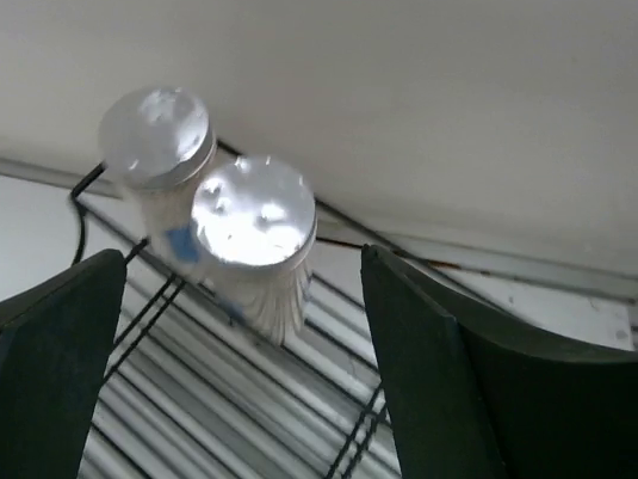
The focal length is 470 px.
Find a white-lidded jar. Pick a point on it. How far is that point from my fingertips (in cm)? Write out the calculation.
Where the fingertips would meet: at (242, 257), depth ≈ 14.9 cm
White-lidded jar: at (254, 215), depth ≈ 20.4 cm
Ahead = object depth - fingertip depth = 20.4 - 14.9 = 5.5 cm
Right of the fingertips ≈ 0.3 cm
Down from the fingertips ≈ -1.1 cm
Distance = sqrt(ahead^2 + right^2 + down^2) = sqrt(5.5^2 + 0.3^2 + (-1.1)^2) = 5.6 cm
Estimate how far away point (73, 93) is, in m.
0.46
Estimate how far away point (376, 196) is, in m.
0.48
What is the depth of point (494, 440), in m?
0.07
